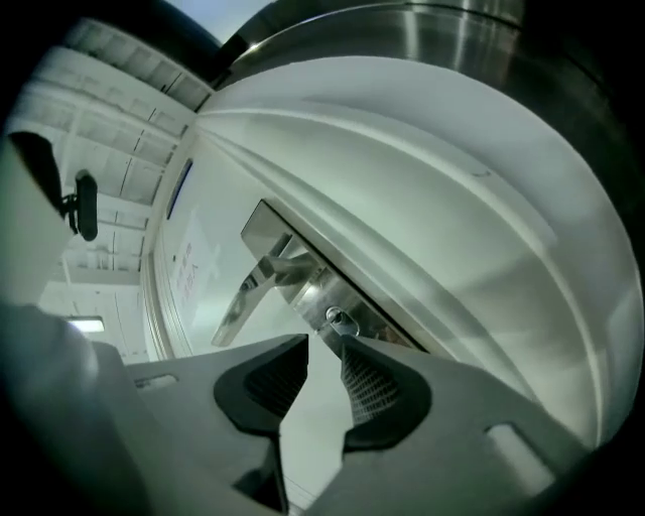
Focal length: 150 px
In camera coordinates, the key located at (x=341, y=321) has a depth of 14.4 cm.
Between point (x=283, y=149) and point (x=201, y=247), the one closer to the camera is point (x=283, y=149).
The distance separating the key located at (x=341, y=321) and point (x=201, y=247) is roughly 35.6 cm.
Seen from the camera, of point (x=294, y=221) and point (x=290, y=266) the further one is point (x=294, y=221).
